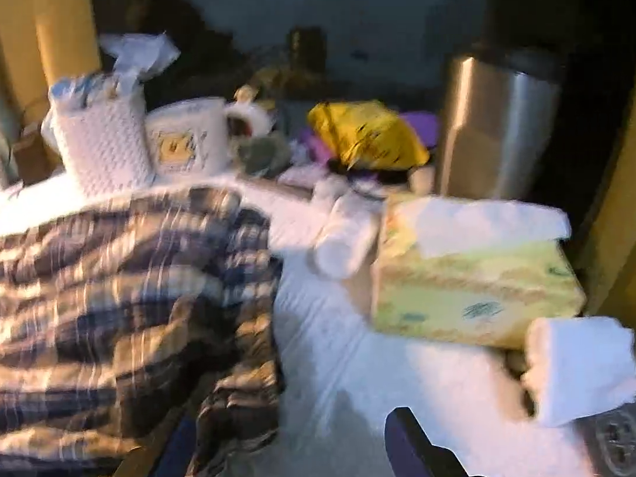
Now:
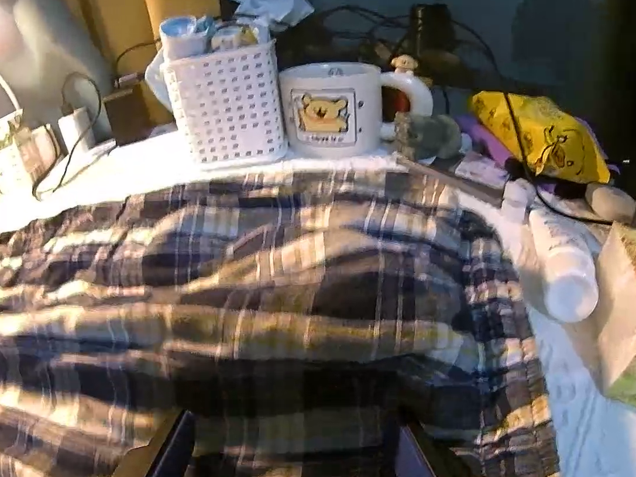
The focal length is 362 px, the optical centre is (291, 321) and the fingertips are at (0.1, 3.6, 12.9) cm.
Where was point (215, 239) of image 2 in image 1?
[77, 245]
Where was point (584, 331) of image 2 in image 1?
[362, 285]
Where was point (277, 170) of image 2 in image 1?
[124, 196]
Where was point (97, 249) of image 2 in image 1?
[6, 264]
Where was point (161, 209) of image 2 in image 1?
[46, 235]
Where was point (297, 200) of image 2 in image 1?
[127, 214]
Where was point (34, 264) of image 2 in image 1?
out of view
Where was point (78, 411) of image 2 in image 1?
out of view
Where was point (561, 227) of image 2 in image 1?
[347, 206]
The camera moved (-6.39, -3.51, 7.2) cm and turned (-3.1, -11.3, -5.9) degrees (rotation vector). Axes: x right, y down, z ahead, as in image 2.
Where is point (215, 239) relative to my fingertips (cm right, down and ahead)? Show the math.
In image 1: (77, 245)
Lens distortion: too large to triangulate
Depth ≈ 17.7 cm
Right of the camera ≈ -3.9 cm
Down from the camera ≈ -4.2 cm
Offset = (right, down, depth) - fingertips = (-3.9, -4.2, 17.7) - (0.1, 3.6, 12.9) = (-4.0, -7.8, 4.8) cm
Would closing now pinch that exact spot? no
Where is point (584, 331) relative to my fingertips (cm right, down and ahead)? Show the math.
In image 1: (362, 285)
Lens distortion: too large to triangulate
Depth ≈ 14.8 cm
Right of the camera ≈ 15.9 cm
Down from the camera ≈ 0.6 cm
Offset = (right, down, depth) - fingertips = (15.9, 0.6, 14.8) - (0.1, 3.6, 12.9) = (15.8, -3.0, 1.9) cm
Would closing now pinch that exact spot? no
